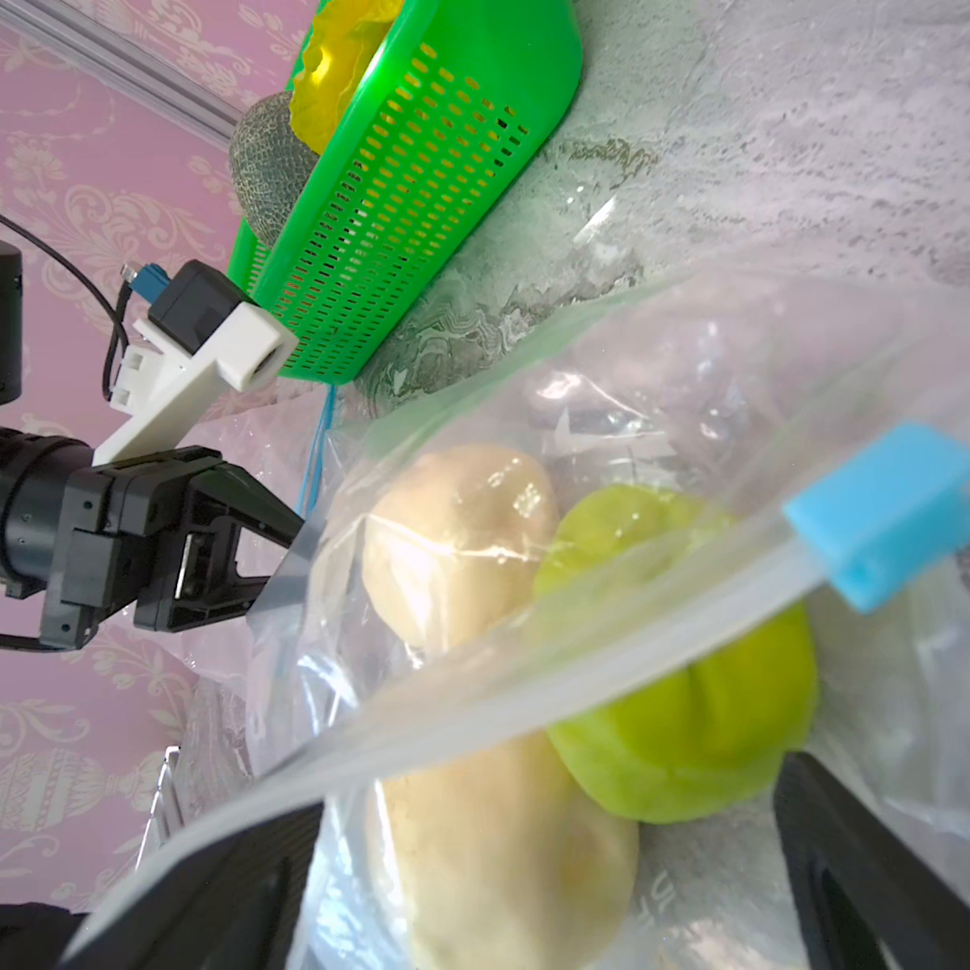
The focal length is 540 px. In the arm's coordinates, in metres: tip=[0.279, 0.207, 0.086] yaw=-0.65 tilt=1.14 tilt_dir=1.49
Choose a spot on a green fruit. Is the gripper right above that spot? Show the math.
Green fruit: pixel (681, 713)
Spot straight below the gripper: (645, 779)
Offset right in the image ≈ 0.009 m
Offset up in the image ≈ 0.012 m
Image right, in the arm's axes = (cos(yaw), sin(yaw)) = (cos(-0.65), sin(-0.65)) = (0.796, -0.605)
Image up, in the arm's axes = (-sin(yaw), cos(yaw)) = (0.605, 0.796)
Move = offset right * image right + offset up * image up = 0.009 * (0.796, -0.605) + 0.012 * (0.605, 0.796) = (0.014, 0.004) m
Goal = tip + move = (0.279, 0.207) + (0.014, 0.004) = (0.293, 0.211) m
Distance to move = sqrt(0.014^2 + 0.004^2) = 0.015 m
Lined up (within 0.02 m)? 0.015 < 0.02, so yes
